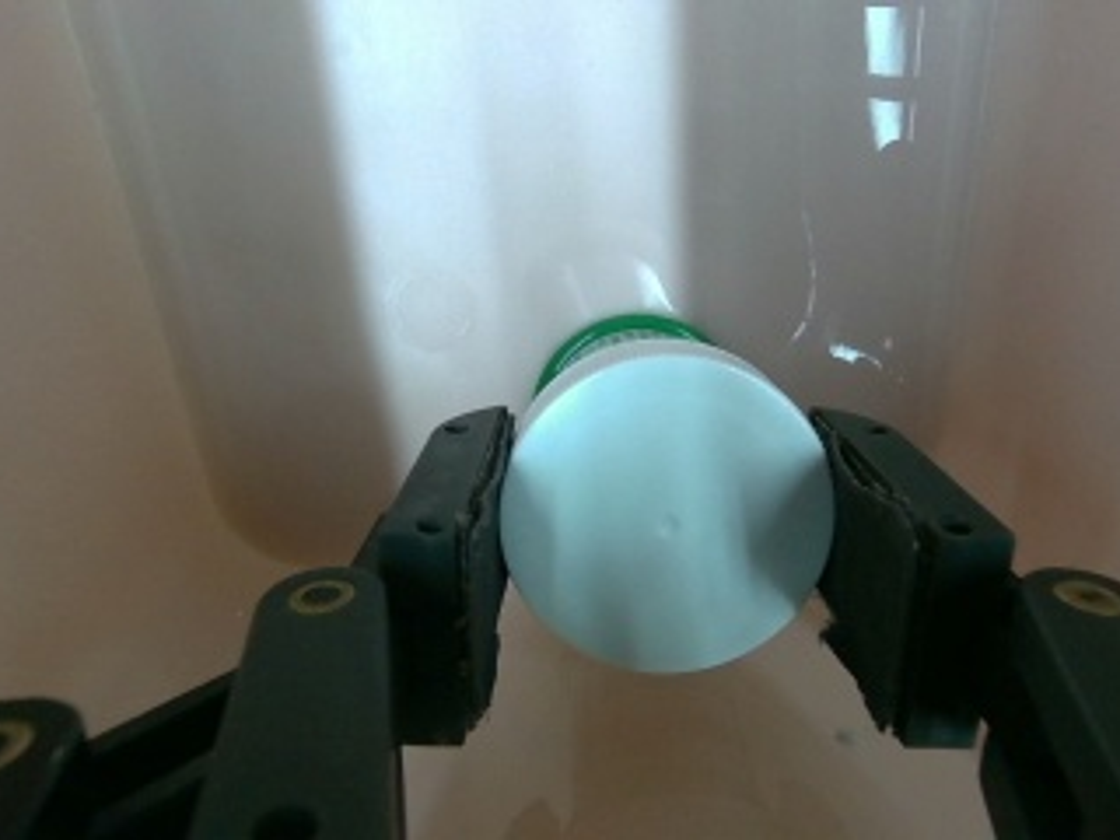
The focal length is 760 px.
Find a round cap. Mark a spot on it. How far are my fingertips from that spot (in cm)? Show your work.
Where the fingertips would meet: pixel (650, 463), depth ~ 11.2 cm
Round cap: pixel (666, 484), depth ~ 8.7 cm
Forward = object depth - fingertip depth = 8.7 - 11.2 = -2.5 cm
Right of the fingertips ~ 0.0 cm
Down from the fingertips ~ 0.1 cm
Straight-line distance = sqrt(forward**2 + right**2 + down**2) = sqrt((-2.5)**2 + 0.0**2 + 0.1**2) = 2.5 cm
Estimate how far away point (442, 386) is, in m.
0.138
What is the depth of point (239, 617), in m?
0.155
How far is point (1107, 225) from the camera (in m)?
0.137
